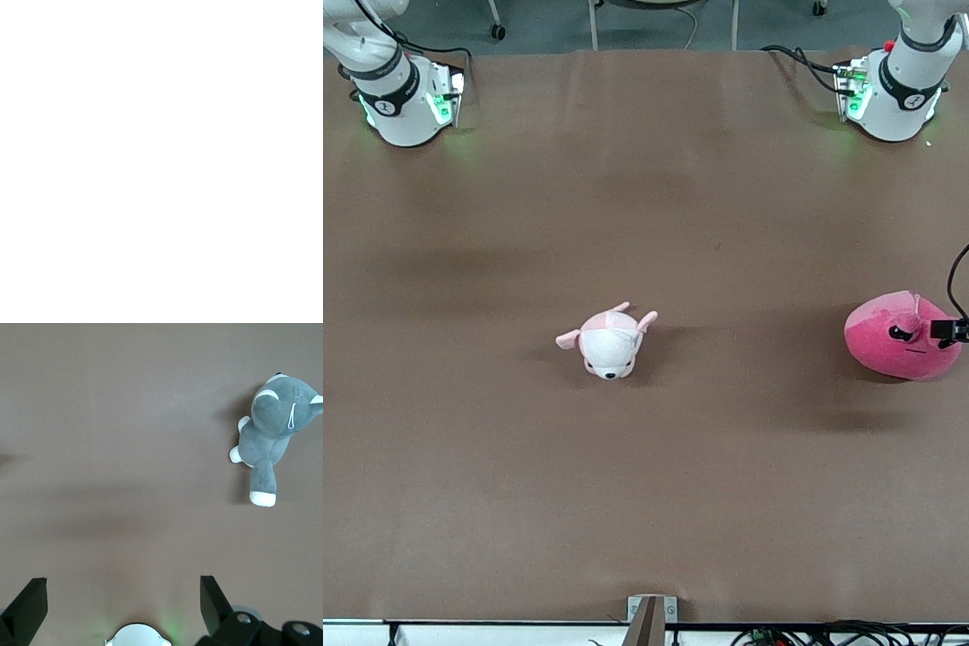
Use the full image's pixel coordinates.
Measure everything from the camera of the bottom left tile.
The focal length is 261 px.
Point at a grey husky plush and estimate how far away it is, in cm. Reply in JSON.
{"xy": [275, 424], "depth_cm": 49.3}
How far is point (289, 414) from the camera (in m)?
0.474
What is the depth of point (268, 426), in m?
0.503
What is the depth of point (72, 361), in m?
0.614
